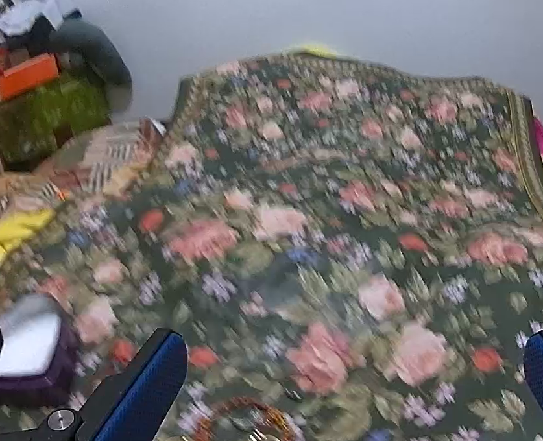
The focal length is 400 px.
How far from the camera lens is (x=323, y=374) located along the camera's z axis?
0.261 metres

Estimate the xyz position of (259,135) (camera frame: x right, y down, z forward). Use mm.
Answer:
(-24, -157, 737)

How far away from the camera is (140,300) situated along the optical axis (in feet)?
1.120

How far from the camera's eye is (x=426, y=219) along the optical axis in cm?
48.3

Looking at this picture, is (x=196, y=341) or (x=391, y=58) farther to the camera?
(x=391, y=58)

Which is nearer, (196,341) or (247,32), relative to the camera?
(196,341)

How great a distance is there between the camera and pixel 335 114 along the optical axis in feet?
2.475

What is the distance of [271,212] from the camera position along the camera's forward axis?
40.2 cm

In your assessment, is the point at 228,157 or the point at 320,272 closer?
the point at 320,272

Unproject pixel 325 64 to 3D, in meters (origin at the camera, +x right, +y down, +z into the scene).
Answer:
(0.115, -0.359, 0.868)

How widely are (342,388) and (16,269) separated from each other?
1.222 ft

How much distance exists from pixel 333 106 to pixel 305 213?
44.6cm

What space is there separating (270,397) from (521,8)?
1.594 meters

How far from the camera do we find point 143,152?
1113 mm

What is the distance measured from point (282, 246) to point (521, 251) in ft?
0.680

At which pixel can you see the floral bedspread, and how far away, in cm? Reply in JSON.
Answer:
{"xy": [364, 248], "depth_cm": 32.8}

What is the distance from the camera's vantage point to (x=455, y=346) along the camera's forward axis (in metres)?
0.221

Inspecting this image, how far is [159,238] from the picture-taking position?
385 mm
